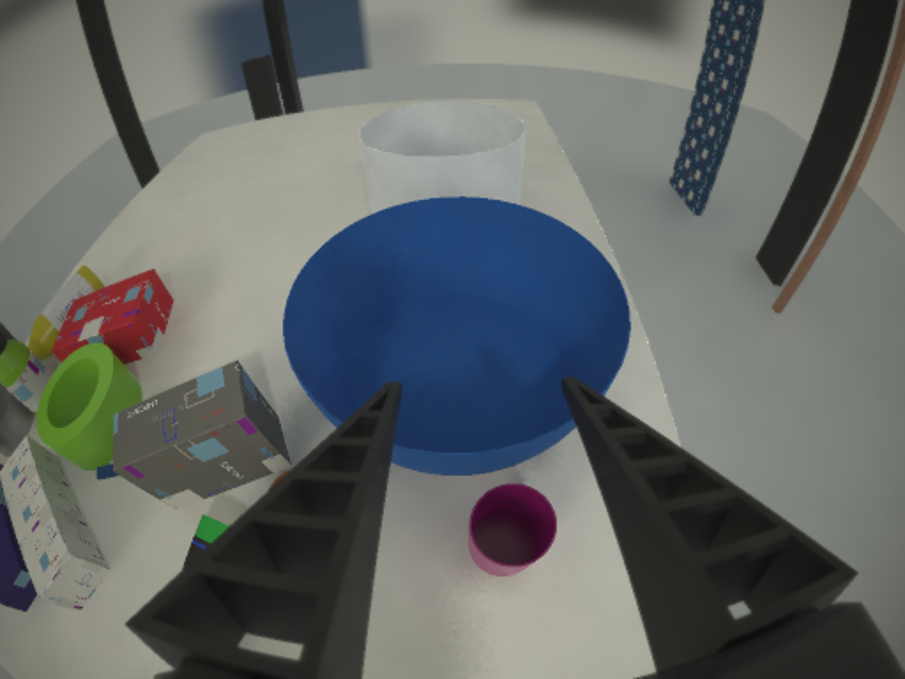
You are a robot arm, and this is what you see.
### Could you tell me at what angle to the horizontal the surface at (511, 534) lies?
0 deg

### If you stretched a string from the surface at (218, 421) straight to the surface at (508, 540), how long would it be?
0.18 meters

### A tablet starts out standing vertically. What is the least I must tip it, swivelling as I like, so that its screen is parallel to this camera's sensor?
51 deg

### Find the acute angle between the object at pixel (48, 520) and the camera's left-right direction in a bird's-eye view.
32 deg

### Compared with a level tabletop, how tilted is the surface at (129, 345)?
90 deg

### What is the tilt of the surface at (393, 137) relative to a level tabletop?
90 deg

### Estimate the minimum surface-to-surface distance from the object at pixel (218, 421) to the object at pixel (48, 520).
0.09 meters

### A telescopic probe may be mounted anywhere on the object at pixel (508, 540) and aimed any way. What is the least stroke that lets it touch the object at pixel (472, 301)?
0.01 meters

